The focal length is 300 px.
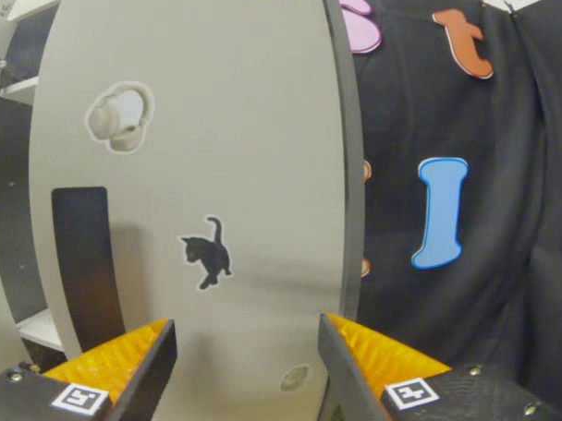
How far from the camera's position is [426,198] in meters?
0.695

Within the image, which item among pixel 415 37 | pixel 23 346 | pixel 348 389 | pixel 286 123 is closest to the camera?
pixel 348 389

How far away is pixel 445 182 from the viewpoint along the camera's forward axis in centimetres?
68.9

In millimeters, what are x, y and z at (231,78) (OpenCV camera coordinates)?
(-39, -126, 222)

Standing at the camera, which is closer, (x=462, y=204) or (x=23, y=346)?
(x=23, y=346)

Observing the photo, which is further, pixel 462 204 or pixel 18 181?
pixel 462 204

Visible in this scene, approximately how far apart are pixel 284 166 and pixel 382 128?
504 millimetres

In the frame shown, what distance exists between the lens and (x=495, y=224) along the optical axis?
0.713m

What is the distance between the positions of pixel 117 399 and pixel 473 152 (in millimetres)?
882

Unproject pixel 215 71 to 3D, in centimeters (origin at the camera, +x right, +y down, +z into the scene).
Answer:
(-5.1, -13.0, 21.4)

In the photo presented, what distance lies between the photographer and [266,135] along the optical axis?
0.798 ft

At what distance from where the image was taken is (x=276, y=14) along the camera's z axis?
0.232 meters

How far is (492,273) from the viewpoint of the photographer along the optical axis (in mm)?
739

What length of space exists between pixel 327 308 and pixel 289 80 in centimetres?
25.9

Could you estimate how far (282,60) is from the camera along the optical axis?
241mm

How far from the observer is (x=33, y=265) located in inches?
15.39

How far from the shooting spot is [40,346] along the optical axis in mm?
349

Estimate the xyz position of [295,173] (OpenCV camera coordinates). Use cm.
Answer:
(1.3, -3.7, 25.9)

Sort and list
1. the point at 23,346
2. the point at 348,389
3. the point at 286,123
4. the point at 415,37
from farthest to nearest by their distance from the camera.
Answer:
the point at 415,37 → the point at 23,346 → the point at 286,123 → the point at 348,389

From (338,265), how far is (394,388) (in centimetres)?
21.7

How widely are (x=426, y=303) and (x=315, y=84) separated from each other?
30.06 inches

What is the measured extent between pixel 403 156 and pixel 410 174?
5.5 centimetres

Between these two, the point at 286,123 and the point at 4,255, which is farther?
the point at 4,255
